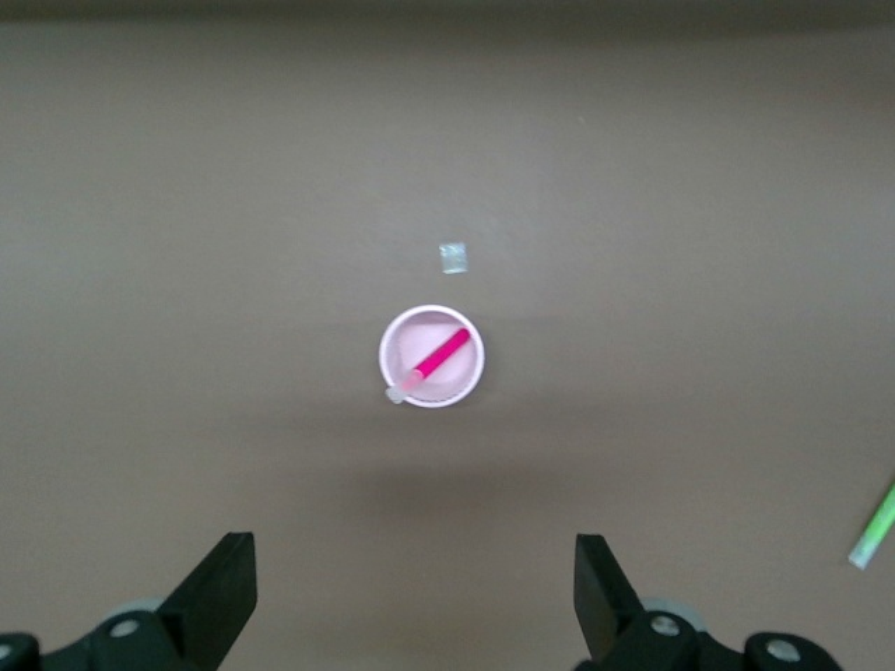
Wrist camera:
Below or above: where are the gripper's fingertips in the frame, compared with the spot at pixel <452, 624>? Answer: above
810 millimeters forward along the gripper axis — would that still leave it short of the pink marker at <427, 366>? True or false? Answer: false
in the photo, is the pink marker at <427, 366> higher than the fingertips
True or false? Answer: true
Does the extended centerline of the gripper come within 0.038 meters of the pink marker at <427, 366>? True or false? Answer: true
